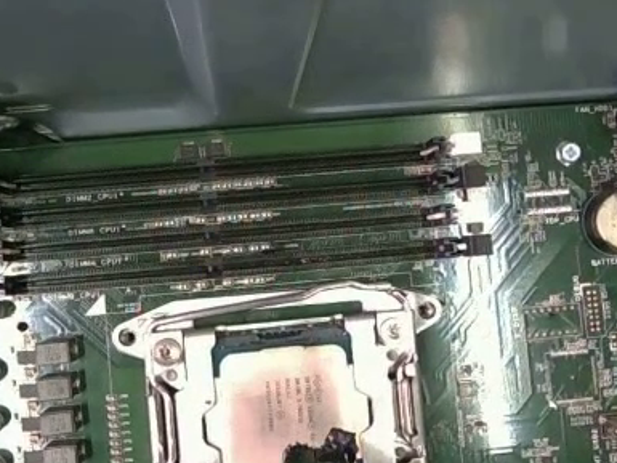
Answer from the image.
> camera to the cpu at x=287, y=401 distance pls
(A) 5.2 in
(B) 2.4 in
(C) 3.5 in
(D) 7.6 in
(D)
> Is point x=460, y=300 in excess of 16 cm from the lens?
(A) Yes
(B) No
(A)
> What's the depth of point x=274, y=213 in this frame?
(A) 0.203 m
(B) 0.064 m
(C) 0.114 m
(A)
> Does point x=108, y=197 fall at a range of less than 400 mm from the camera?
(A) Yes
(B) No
(A)
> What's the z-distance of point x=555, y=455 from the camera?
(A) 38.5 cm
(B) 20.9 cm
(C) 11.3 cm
(B)
